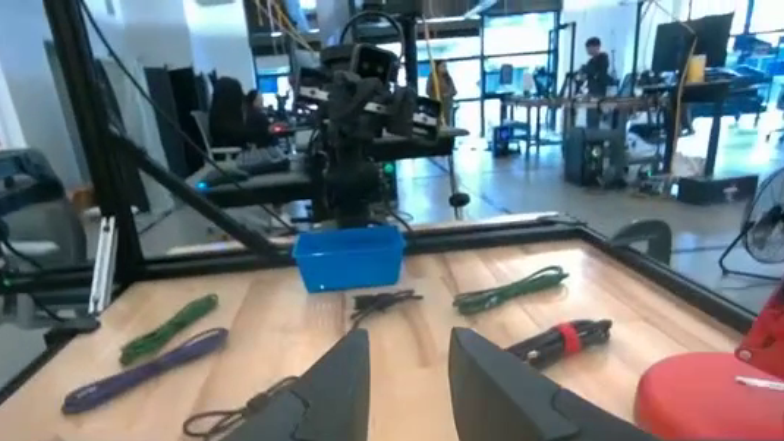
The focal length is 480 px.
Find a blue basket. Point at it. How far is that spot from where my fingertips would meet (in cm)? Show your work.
Where the fingertips would meet: pixel (413, 348), depth ~ 10.9 cm
Blue basket: pixel (349, 258), depth ~ 63.0 cm
Forward = object depth - fingertip depth = 63.0 - 10.9 = 52.1 cm
Right of the fingertips ~ -3.4 cm
Down from the fingertips ~ -3.1 cm
Distance = sqrt(forward**2 + right**2 + down**2) = sqrt(52.1**2 + (-3.4)**2 + (-3.1)**2) = 52.3 cm
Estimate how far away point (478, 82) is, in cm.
527.3
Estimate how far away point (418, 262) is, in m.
0.731
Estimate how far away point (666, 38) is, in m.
4.031
